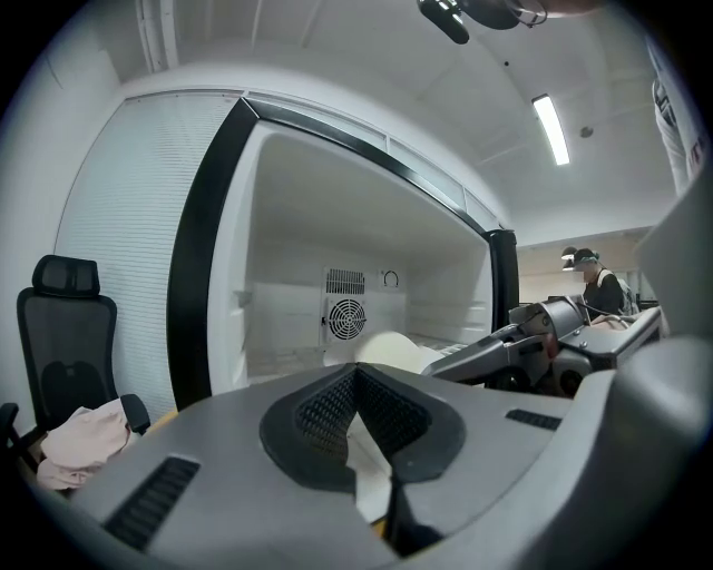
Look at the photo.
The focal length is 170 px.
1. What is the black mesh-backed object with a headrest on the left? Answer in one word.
Chair
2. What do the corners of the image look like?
The corners are dark, as the wide fisheye view fades to black there.
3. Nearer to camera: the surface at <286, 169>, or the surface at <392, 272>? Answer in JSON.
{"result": "surface at <286, 169>"}
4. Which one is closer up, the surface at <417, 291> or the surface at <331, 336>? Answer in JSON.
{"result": "surface at <331, 336>"}
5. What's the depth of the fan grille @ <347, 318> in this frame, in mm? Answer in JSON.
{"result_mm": 314}
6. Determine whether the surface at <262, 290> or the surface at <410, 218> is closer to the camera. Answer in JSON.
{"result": "surface at <410, 218>"}
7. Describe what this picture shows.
A grey gripper with black textured fingers is in front of an open, white-lined compartment with a black frame, in a white room with an office chair on the left and a person in dark clothing in the background on the right.
